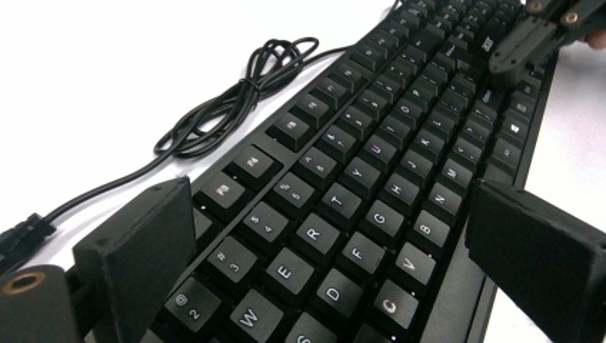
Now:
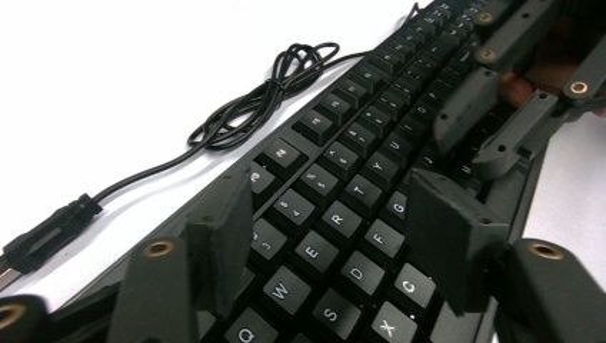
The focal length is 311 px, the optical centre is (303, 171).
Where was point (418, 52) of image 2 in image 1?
[401, 46]
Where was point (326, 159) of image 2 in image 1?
[302, 166]
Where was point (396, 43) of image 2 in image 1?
[379, 37]
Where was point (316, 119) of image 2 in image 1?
[291, 122]
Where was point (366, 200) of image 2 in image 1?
[344, 211]
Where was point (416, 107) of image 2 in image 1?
[399, 106]
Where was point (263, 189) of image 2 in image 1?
[233, 203]
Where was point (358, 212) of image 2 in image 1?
[335, 224]
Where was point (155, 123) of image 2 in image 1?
[118, 130]
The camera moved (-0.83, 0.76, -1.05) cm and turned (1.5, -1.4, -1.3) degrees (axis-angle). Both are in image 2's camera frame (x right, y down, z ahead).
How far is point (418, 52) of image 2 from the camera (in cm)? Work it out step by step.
In image 1: (401, 46)
Lens distortion: small
With the camera's turn undone = (401, 46) rotated by (-1.5, 1.4, 1.3) degrees = (411, 57)
Parallax in x = 411 - 418 = -7 px, too small to triangulate
Estimated depth ≈ 23.0 cm
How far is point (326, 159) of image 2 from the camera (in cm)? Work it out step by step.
In image 1: (302, 166)
Lens distortion: small
With the camera's turn undone = (302, 166) rotated by (-1.5, 1.4, 1.3) degrees = (310, 174)
Parallax in x = 310 - 326 = -16 px
Pixels from centre = 310 - 303 = 7 px
Depth = (focal length * move right - pixels from centre * move ahead) / parallax = (311 * (-0.83) - 7 * (-1.05)) / (-16) = (-258.13 - (-7.35)) / (-16) = -250.78 / (-16) = 15.7 cm
